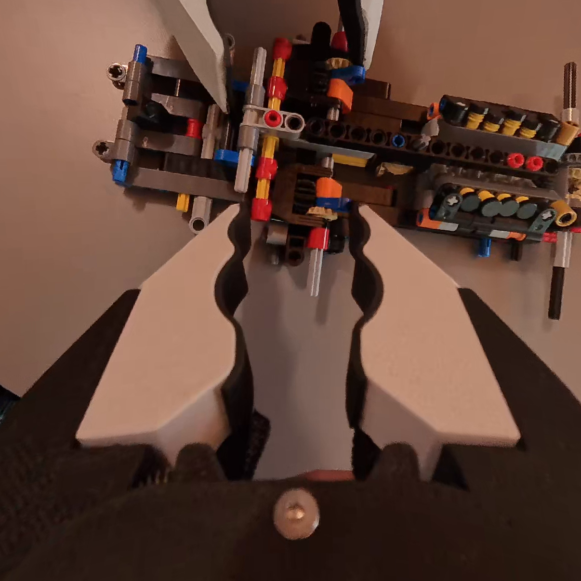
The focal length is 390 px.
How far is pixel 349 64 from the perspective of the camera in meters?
0.14

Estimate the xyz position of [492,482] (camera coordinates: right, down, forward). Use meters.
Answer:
(0.030, 0.027, 0.059)

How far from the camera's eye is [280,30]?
0.17 m

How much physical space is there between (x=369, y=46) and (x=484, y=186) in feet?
0.23

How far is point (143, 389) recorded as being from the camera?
0.07m

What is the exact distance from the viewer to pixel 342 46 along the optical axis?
0.481 ft

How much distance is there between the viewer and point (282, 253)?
0.17 m

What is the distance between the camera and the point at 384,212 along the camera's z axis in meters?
0.17

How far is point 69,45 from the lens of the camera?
16.1 cm

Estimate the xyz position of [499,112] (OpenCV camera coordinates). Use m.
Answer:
(0.084, -0.072, 0.144)

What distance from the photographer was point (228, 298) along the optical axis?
10.0 cm

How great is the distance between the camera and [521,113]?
0.14 m

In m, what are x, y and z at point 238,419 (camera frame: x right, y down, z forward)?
(-0.010, 0.025, 0.081)
